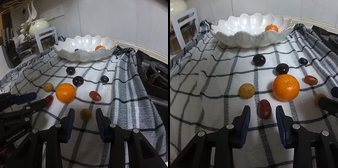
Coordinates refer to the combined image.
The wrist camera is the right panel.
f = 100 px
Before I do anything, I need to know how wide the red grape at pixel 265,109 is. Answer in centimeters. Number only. 1.9
